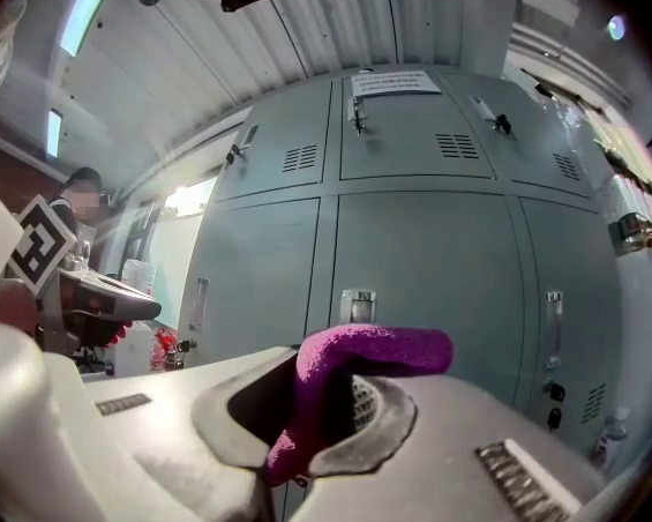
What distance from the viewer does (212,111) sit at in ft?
3.96

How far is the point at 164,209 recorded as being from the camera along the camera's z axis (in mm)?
1947

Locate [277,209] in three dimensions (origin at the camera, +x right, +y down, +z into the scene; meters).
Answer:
(-0.084, -0.090, 0.289)

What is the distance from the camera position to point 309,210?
27.0 centimetres

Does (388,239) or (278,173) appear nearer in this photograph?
(388,239)

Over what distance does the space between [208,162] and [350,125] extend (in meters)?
2.10

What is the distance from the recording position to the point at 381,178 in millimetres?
253

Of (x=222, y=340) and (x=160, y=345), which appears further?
(x=160, y=345)

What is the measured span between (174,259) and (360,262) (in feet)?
7.02

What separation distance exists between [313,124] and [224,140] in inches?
64.42

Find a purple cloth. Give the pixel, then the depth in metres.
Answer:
(314,386), 0.081 metres

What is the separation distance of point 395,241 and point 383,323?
0.10 m

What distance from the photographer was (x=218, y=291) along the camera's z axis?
0.28 meters

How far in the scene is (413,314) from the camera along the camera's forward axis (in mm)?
194

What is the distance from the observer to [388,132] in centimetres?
27.6

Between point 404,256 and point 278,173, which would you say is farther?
point 278,173

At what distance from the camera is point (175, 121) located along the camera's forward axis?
1196mm

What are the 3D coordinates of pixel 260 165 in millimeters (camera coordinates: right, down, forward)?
(-143, -211, 338)
